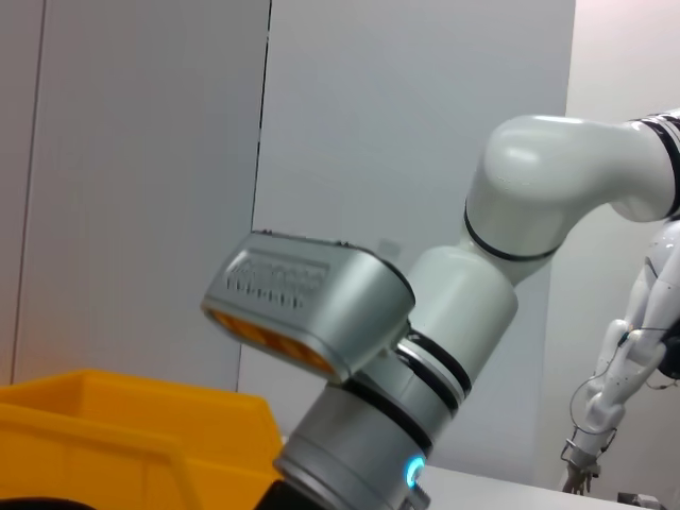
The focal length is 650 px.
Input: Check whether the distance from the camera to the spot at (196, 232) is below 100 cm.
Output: Yes
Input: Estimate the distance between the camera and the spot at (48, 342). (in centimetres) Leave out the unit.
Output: 55.3
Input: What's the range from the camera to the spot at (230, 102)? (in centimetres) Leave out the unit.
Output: 82.0
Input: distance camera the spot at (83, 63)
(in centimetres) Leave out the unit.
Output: 56.7
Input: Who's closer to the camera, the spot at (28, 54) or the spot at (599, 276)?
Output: spot at (28, 54)
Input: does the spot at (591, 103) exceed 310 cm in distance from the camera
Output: No
